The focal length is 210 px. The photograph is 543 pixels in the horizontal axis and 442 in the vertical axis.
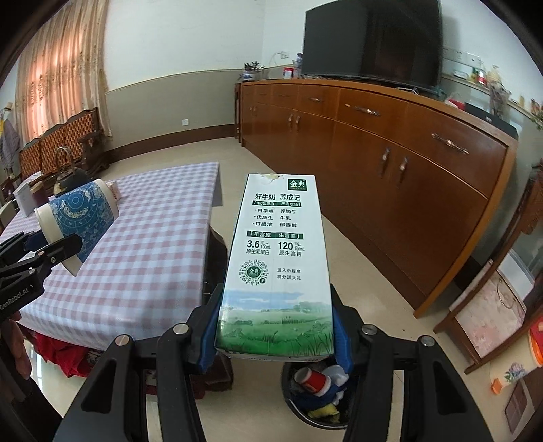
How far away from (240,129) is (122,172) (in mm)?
1417

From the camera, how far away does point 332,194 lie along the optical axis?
105.8 centimetres

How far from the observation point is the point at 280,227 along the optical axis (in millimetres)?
121

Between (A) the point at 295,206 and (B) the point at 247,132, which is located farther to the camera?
(B) the point at 247,132

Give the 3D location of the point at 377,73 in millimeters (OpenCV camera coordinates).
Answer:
(549, -851, 758)

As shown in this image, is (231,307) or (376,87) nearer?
(231,307)

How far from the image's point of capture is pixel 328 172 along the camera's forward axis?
103.4cm

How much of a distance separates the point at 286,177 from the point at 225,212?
1083 mm

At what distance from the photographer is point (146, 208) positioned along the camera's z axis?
1.295 ft

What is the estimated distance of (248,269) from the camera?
103mm

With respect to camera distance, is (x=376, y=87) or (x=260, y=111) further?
(x=260, y=111)

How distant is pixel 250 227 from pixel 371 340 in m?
0.087

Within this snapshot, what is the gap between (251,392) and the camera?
0.482m

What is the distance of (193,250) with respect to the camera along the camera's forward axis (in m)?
0.302

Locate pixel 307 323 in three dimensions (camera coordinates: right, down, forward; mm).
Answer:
(15, 39, 86)

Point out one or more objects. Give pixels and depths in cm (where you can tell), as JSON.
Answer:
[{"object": "low wooden stand", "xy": [457, 333]}, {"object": "black trash bin", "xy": [319, 394], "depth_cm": 41.1}, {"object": "green-and-white milk carton", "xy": [278, 258], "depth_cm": 10.7}]

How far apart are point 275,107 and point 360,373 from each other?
1.605 m

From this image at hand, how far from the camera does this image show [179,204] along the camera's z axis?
1.325 feet
